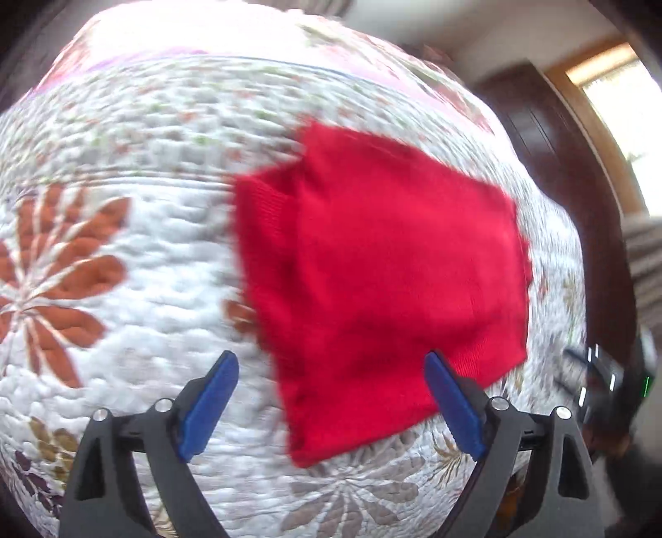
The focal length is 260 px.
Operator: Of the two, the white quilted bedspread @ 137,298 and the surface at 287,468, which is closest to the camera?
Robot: the white quilted bedspread @ 137,298
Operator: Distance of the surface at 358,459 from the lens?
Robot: 18.5 cm
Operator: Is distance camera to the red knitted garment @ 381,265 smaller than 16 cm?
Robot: no
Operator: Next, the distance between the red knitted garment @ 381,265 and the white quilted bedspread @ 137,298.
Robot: 19.6 cm
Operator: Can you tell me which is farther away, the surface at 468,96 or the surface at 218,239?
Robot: the surface at 468,96
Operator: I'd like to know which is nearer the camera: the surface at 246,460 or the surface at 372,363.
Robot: the surface at 246,460
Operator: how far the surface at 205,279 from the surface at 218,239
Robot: 3.1 cm
